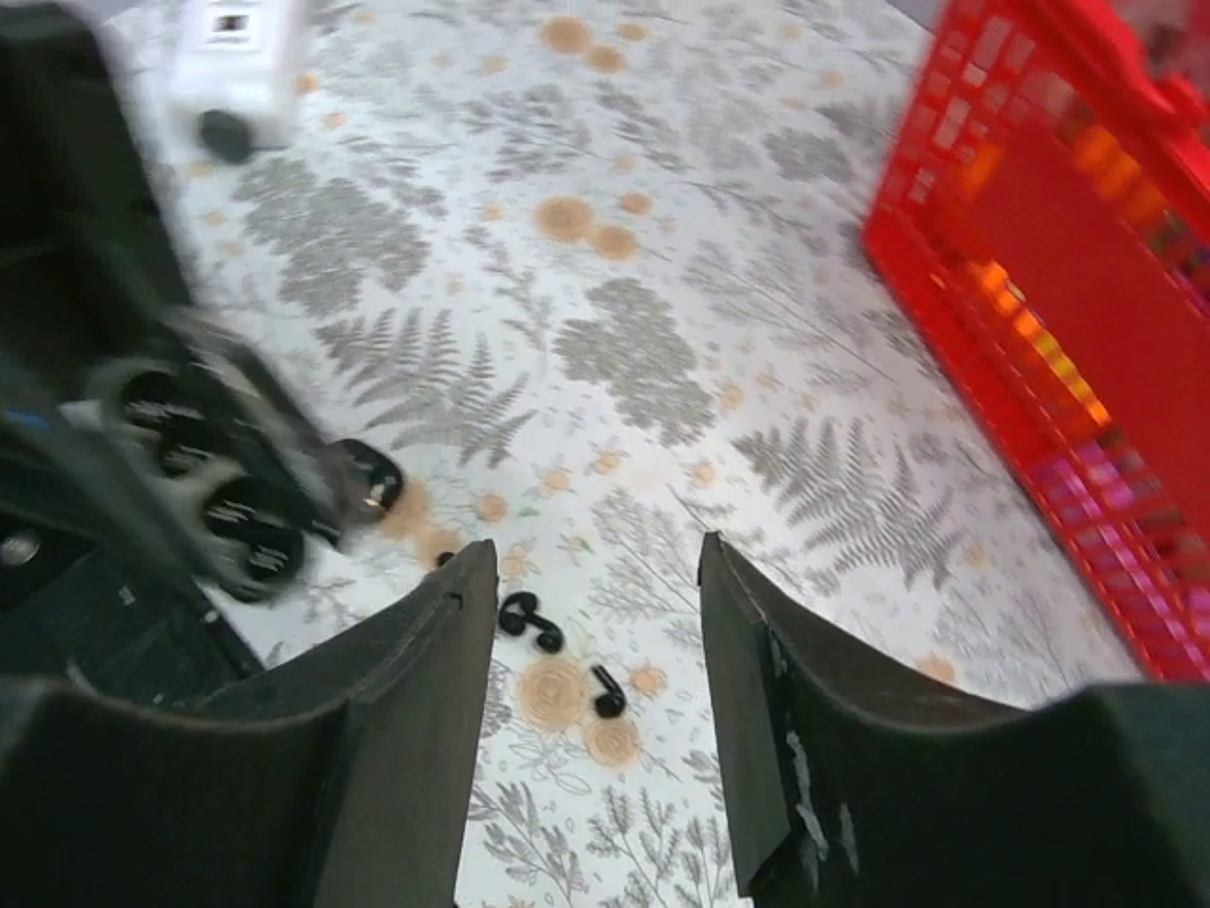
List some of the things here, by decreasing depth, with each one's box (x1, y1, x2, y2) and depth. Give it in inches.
1. white plastic device: [166, 0, 308, 161], 20.1 in
2. red plastic basket: [864, 0, 1210, 681], 14.5 in

